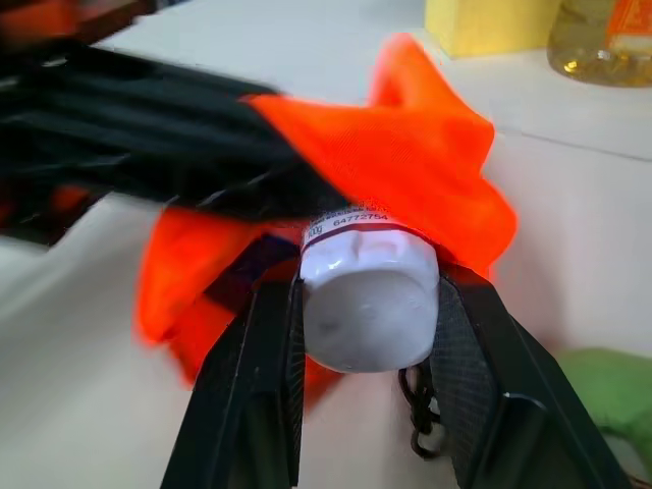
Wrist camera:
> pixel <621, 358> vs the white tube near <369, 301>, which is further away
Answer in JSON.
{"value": "pixel <621, 358>"}
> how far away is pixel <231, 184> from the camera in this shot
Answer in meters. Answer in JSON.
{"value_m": 0.081}
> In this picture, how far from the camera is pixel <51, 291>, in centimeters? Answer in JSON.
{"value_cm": 18.4}
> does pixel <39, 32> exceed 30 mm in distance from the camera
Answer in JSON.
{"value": true}
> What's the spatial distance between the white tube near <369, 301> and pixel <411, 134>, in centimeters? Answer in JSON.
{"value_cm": 3.6}
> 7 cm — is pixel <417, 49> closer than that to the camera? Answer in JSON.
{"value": false}
